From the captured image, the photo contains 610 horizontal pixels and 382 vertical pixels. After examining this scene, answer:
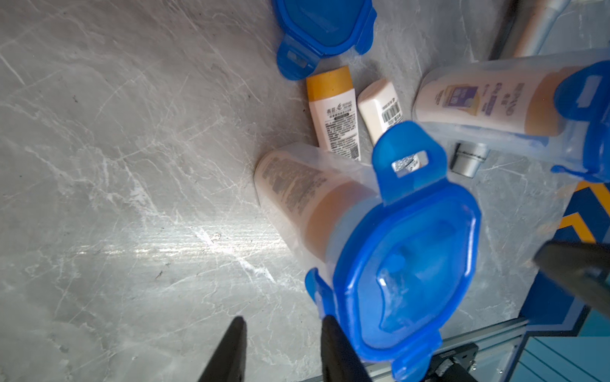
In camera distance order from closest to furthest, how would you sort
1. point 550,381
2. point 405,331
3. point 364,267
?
point 364,267
point 405,331
point 550,381

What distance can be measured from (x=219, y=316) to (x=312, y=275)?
0.602ft

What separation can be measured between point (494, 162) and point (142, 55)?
0.45 meters

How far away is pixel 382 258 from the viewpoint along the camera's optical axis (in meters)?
0.10

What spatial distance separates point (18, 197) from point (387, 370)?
0.50 m

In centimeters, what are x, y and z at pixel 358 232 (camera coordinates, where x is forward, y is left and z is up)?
(10.0, -2.0, -1.5)

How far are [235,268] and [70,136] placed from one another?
0.16 meters

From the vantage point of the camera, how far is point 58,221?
6.50 inches

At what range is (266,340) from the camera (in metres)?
0.29

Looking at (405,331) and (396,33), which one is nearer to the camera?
(405,331)

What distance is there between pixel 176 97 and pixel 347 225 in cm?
15.2

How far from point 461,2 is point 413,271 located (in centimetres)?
29.5

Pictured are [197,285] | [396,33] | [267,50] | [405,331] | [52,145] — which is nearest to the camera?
[405,331]

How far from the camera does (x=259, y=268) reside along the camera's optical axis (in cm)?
25.6

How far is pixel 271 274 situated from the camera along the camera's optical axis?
26.6cm

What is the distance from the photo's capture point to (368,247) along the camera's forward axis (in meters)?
0.10

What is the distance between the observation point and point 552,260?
0.416 feet

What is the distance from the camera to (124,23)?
152 mm

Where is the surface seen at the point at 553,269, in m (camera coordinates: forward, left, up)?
(0.127, -0.114, -0.034)

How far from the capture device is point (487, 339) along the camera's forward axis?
1.927 ft

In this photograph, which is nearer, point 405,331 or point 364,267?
point 364,267

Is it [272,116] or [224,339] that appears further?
[272,116]

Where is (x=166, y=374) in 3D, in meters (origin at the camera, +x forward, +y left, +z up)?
(0.242, 0.136, -0.168)
